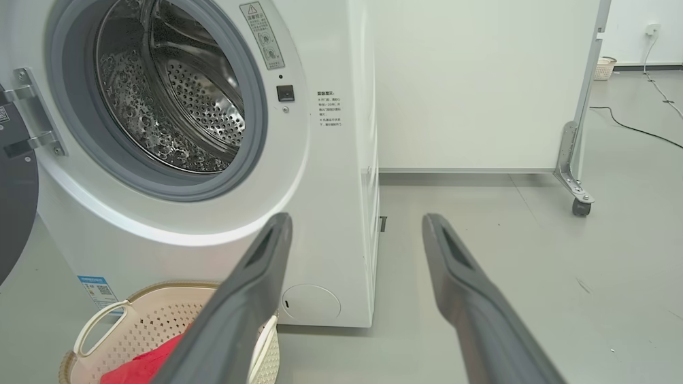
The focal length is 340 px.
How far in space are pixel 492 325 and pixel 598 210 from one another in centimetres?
114.1

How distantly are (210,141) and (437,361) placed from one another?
75.0cm

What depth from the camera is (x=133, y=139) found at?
1.963 ft

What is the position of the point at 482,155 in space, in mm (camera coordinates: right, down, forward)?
(440, -117, 1050)

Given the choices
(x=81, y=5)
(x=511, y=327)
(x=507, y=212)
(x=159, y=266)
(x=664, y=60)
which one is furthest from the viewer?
(x=664, y=60)

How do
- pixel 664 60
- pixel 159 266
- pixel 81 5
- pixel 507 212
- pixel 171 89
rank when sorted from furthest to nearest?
1. pixel 664 60
2. pixel 507 212
3. pixel 171 89
4. pixel 159 266
5. pixel 81 5

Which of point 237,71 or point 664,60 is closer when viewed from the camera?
point 237,71

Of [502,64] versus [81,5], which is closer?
[81,5]

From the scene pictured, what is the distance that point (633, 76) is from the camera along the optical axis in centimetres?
234.0

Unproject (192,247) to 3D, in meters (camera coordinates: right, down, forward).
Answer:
(-0.255, 0.094, 0.563)

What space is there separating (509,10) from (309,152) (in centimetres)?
72.3

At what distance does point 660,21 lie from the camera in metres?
2.318

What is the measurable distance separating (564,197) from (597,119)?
0.905 meters

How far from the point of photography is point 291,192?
49.8 centimetres

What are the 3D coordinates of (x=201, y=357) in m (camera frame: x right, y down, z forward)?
(-0.027, 0.031, 0.061)

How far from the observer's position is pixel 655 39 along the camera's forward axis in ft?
7.792

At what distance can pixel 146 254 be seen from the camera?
0.585m

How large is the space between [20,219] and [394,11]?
89.6 cm

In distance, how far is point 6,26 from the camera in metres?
0.448

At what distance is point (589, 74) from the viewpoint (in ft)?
2.904

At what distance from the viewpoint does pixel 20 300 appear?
2.595 feet

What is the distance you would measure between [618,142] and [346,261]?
1.457 meters

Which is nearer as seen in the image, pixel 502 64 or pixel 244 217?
pixel 244 217
